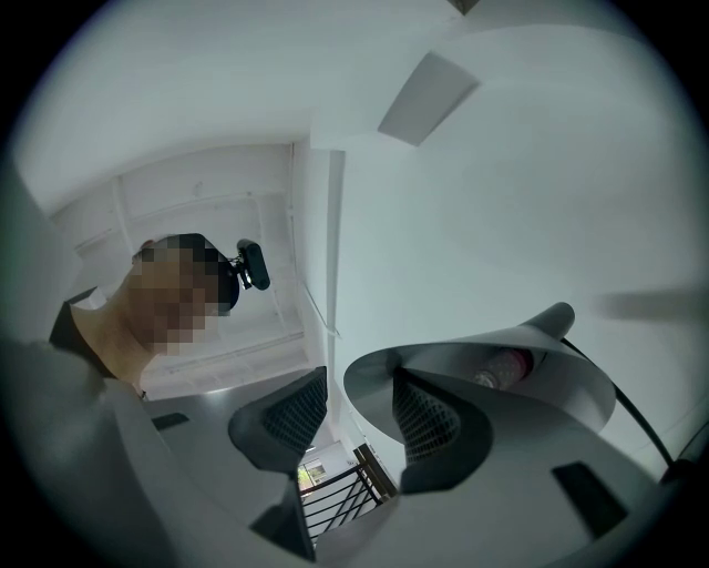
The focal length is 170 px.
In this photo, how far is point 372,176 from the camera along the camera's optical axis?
0.53 meters

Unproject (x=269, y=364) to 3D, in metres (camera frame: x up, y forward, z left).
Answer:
(-1.614, 2.994, 1.857)

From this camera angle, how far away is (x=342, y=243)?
2.807 ft

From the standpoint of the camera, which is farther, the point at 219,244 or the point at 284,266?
the point at 284,266

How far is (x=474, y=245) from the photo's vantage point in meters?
0.31

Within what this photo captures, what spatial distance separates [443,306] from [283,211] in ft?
5.62

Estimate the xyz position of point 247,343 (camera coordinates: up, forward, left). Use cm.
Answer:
(-95.6, 238.2, 186.9)

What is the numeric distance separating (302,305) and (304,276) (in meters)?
0.61

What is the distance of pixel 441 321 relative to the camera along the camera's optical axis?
1.390 feet

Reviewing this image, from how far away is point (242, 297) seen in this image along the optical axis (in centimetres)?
192.6

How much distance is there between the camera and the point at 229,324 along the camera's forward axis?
2026 mm

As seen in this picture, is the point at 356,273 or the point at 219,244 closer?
the point at 356,273

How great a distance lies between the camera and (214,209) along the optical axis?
1.14 meters

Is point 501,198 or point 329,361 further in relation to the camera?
point 329,361

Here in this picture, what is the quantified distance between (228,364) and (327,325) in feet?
8.69

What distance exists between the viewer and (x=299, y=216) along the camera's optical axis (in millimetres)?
1303

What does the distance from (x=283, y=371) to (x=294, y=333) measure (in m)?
1.47

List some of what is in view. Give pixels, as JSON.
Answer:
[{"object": "shade", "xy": [499, 355]}]
